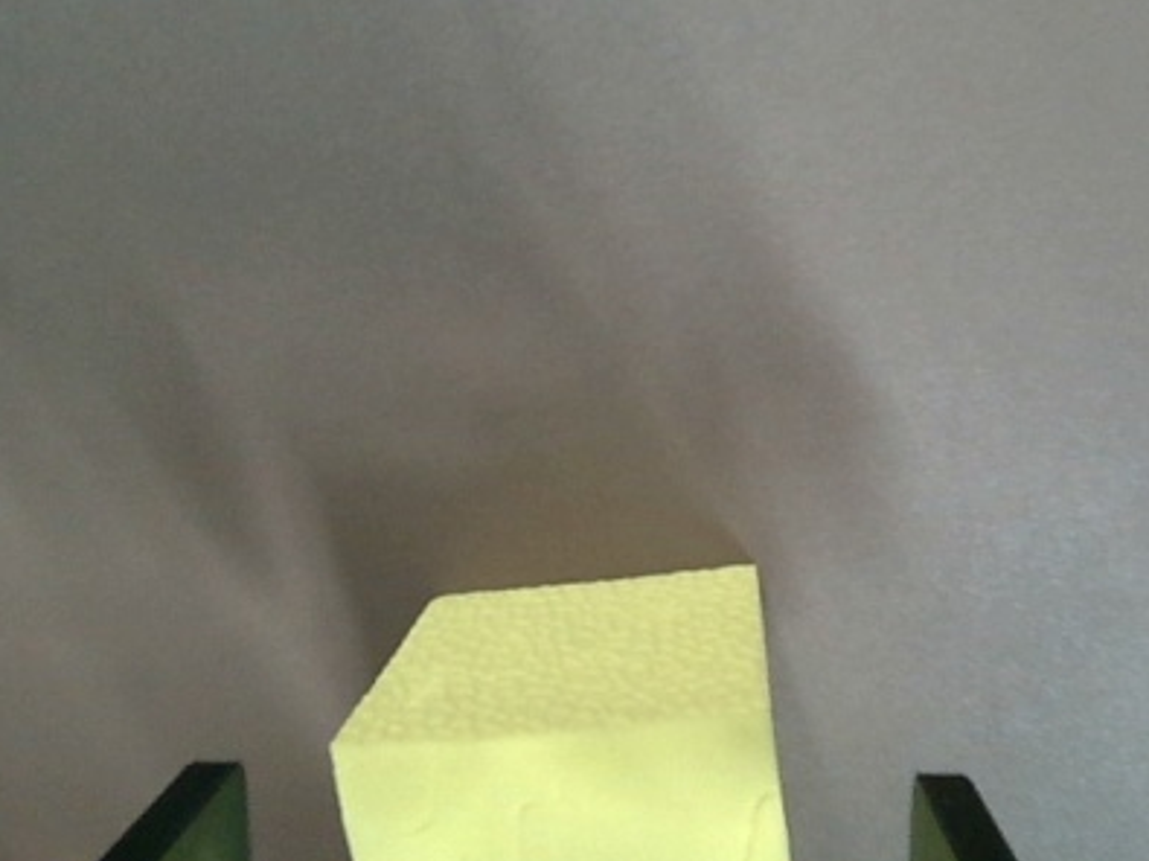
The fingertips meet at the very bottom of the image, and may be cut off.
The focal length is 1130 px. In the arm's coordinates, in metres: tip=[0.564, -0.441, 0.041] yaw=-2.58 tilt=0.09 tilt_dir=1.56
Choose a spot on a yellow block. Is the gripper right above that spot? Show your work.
Yellow block: at (580, 827)
Going straight down, the gripper lands at: (581, 831)
Error right in the image ≈ 0.001 m
Error up in the image ≈ 0.008 m
Image right, in the arm's axes = (cos(yaw), sin(yaw)) = (cos(-2.58), sin(-2.58)) = (-0.846, -0.533)
Image up, in the arm's axes = (-sin(yaw), cos(yaw)) = (0.533, -0.846)
Move = error right · image right + error up · image up = 0.001 · (-0.846, -0.533) + 0.008 · (0.533, -0.846) = (0.003, -0.007) m
Goal = tip + move = (0.564, -0.441) + (0.003, -0.007) = (0.567, -0.448) m
Distance to move = √(0.003² + (-0.007)²) = 0.008 m
Lined up (within 0.02 m)? 0.008 < 0.02, so yes
